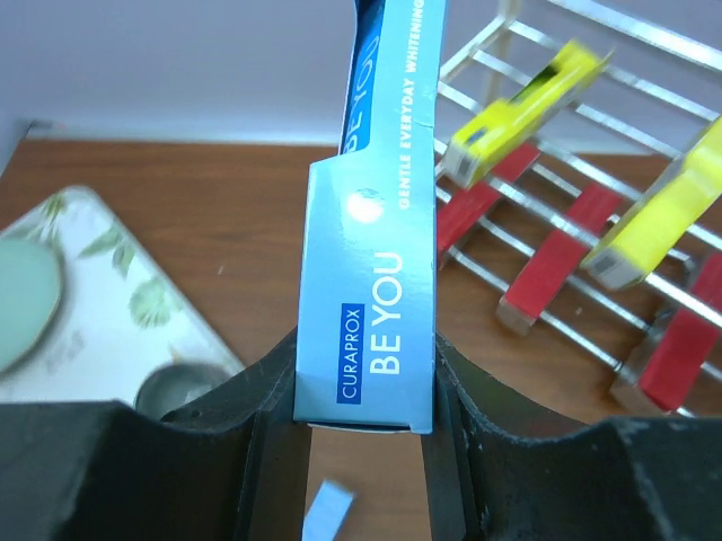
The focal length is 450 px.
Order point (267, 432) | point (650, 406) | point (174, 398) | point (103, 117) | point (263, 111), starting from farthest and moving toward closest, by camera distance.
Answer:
1. point (103, 117)
2. point (263, 111)
3. point (174, 398)
4. point (650, 406)
5. point (267, 432)

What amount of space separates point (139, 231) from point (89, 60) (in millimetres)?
241

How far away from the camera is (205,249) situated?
590 mm

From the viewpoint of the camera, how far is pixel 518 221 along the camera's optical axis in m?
0.57

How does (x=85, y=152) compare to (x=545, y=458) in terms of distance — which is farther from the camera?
(x=85, y=152)

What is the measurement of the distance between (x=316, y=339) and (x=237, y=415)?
3.1 cm

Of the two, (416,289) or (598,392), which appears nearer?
(416,289)

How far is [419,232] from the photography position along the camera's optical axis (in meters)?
0.11

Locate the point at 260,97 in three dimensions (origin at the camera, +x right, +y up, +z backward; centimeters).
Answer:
(-15.4, 25.3, -61.9)

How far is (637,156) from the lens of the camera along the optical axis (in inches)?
23.44

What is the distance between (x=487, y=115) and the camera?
352mm

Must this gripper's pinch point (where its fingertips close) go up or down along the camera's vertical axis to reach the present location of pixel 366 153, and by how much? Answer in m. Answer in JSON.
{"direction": "up", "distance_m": 0.050}

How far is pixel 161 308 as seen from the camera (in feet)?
1.82

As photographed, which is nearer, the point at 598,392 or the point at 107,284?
the point at 598,392

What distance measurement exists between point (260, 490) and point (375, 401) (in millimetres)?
35

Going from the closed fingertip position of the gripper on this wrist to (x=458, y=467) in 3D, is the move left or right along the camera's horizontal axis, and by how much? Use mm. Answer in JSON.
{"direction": "right", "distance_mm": 17}

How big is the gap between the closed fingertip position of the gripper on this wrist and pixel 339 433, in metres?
0.37

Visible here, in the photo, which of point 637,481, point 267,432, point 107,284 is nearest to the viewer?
point 637,481

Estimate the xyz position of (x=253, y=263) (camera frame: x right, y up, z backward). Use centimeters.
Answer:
(-15.2, 1.9, -57.6)

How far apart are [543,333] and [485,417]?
47.7 cm

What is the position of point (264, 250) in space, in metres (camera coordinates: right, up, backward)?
(-0.138, 0.035, -0.582)

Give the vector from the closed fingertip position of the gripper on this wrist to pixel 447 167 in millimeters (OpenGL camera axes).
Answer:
(64, 107, -211)

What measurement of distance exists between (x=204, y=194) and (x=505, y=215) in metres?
0.41

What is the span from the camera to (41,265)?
57.6 centimetres

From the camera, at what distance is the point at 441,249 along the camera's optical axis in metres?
0.48

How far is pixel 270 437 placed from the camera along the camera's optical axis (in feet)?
0.24

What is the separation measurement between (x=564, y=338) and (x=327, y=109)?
1.423 feet
